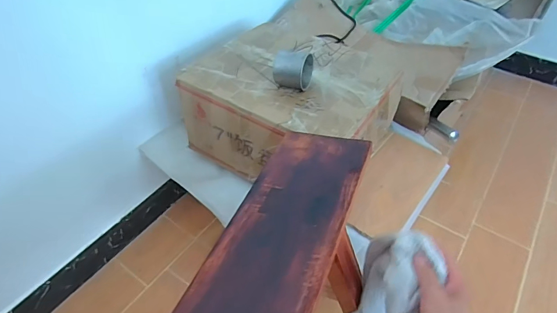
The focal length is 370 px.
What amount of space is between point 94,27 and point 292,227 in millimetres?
704

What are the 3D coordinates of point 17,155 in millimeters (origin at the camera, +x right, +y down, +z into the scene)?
(-552, -3, 790)

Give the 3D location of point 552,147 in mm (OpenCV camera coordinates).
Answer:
(922, -30, 1257)

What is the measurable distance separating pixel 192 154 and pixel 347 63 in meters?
0.418

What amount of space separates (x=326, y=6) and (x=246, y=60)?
436 millimetres

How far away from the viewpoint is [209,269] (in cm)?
43.5

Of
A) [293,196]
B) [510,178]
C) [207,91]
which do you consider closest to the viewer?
[293,196]

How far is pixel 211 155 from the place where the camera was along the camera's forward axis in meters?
0.816

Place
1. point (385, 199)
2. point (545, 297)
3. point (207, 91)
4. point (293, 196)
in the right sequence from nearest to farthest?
point (293, 196), point (207, 91), point (385, 199), point (545, 297)

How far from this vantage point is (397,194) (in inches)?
31.09

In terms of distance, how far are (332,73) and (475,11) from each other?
55.5 cm

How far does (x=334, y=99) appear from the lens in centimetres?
68.8

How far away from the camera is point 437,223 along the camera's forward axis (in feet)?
3.400

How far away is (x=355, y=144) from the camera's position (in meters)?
0.568

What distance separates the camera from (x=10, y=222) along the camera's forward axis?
0.794 metres

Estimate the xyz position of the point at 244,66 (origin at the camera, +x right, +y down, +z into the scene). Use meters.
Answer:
(-0.070, -0.185, 0.765)

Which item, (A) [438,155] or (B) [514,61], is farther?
(B) [514,61]

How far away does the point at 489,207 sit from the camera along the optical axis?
106.5 cm

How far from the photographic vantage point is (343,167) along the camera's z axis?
0.534 m

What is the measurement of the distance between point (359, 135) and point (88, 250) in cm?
67.5

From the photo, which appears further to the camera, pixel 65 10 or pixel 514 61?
pixel 514 61

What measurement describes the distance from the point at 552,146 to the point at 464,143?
1.116 ft

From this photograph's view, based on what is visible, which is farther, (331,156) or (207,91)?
(207,91)
